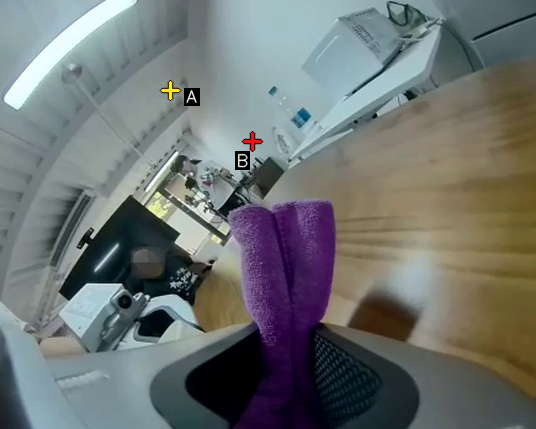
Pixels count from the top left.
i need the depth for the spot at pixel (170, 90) ~2.997 m
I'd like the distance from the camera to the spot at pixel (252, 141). ~3.236 m
